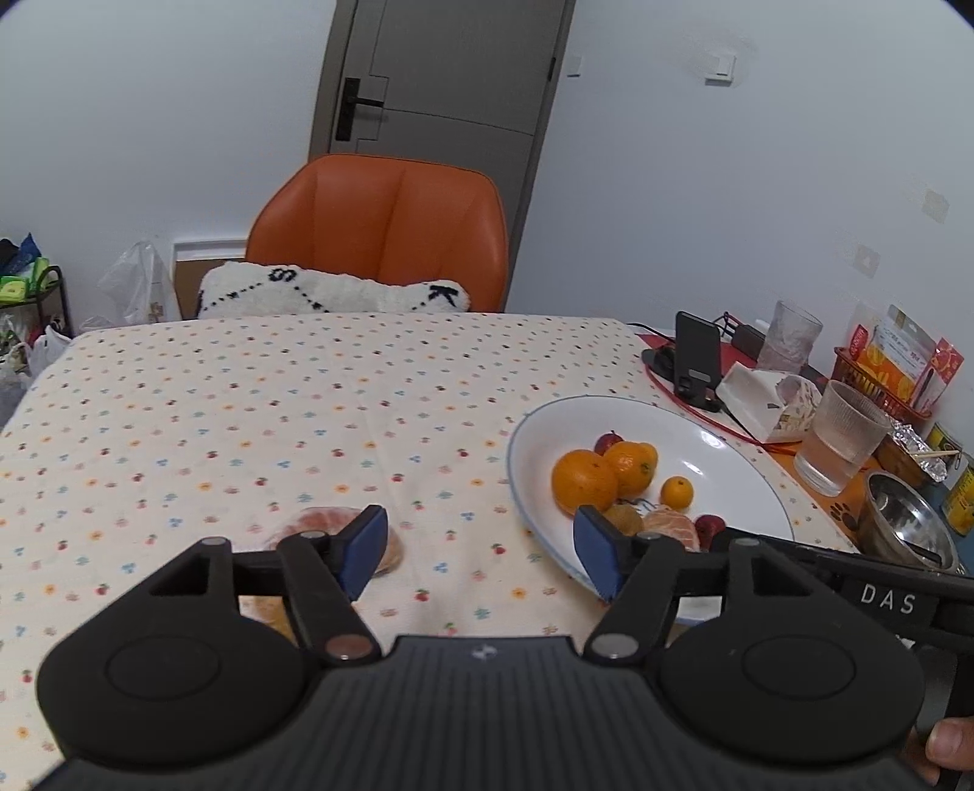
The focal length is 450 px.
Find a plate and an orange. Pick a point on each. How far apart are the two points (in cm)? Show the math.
Plate: pixel (732, 490), depth ≈ 30.8 cm
Orange: pixel (583, 479), depth ≈ 26.5 cm
Difference across the image ≈ 13.4 cm
Depth difference = 30.8 - 26.5 = 4.3 cm
Total distance = √(difference across the image² + depth difference²) = √(13.4² + 4.3²) = 14.1 cm
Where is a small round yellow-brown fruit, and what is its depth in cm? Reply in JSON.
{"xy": [677, 490], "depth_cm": 29.1}
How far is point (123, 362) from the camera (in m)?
0.328
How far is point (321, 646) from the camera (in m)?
0.060
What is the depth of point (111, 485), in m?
0.217
